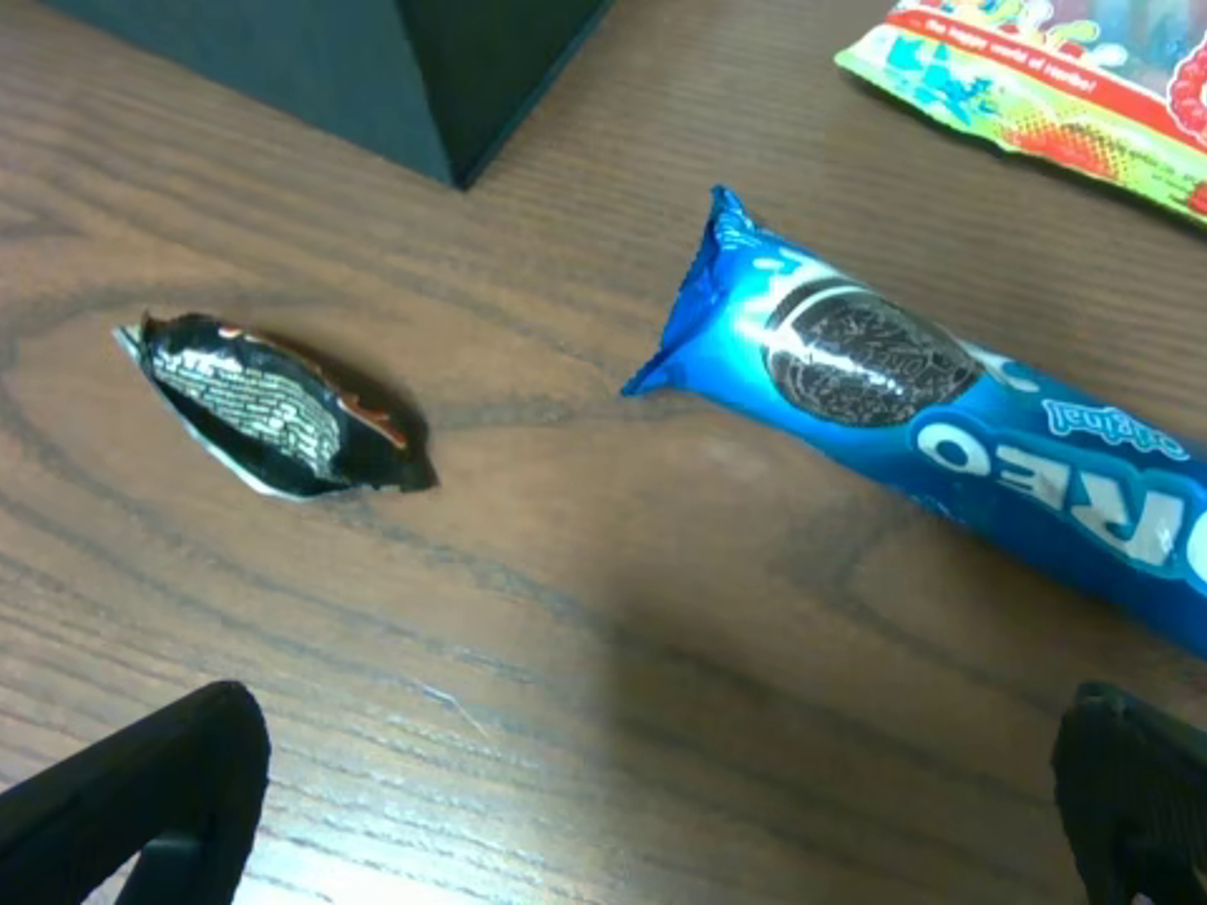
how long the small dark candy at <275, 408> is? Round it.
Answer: It comes to about 0.08 m.
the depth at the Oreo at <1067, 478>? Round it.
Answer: Close to 0.17 m.
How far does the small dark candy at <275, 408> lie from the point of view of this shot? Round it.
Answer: It's roughly 0.19 m from the lens.
